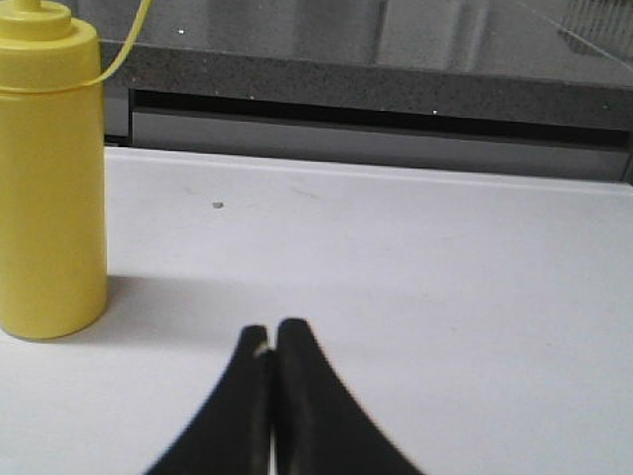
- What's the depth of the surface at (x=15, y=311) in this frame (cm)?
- Around 34.4 centimeters.
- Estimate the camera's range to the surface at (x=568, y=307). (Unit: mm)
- Around 453 millimeters.
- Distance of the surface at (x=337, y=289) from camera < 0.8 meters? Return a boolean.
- True
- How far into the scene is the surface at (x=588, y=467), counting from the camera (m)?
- Around 0.340 meters.
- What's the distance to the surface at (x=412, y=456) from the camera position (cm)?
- Around 33.0 centimeters.
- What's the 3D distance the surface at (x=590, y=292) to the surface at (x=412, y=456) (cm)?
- Around 21.0 centimeters.
